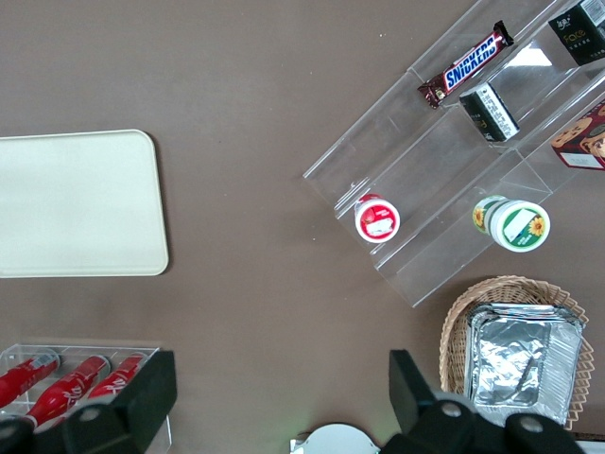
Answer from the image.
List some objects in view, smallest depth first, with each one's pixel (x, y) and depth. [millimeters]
1. white green round container: [517, 226], 366 mm
2. small black box: [483, 105], 411 mm
3. red white round container: [377, 220], 422 mm
4. chocolate bar: [437, 89], 491 mm
5. clear plastic bin: [401, 115], 578 mm
6. clear acrylic shelf: [435, 166], 594 mm
7. clear plastic bin: [426, 256], 619 mm
8. wicker basket: [502, 288], 620 mm

